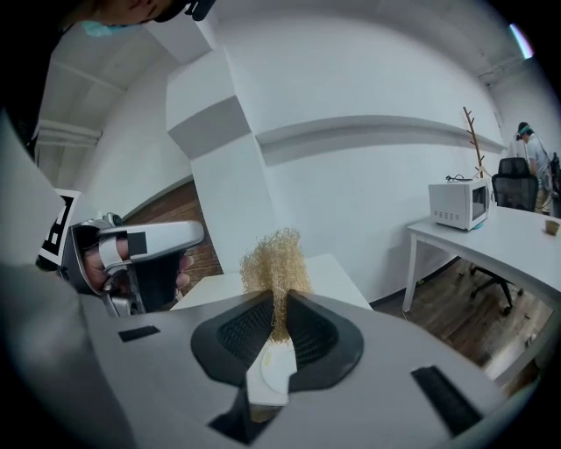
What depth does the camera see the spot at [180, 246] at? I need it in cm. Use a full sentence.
The camera sees the spot at [180, 246] at a depth of 10.6 centimetres.
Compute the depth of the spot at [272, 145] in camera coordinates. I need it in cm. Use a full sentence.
The spot at [272, 145] sits 76.1 centimetres from the camera.
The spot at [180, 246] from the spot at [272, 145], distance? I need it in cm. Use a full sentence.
The real-world distance between the spot at [180, 246] and the spot at [272, 145] is approximately 83.8 centimetres.
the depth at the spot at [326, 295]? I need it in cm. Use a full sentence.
In camera coordinates, the spot at [326, 295] has a depth of 38.7 centimetres.
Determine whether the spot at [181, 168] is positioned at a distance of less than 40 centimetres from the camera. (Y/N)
N.
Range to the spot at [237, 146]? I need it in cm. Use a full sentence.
From where the picture was taken, the spot at [237, 146] is about 61.1 centimetres away.
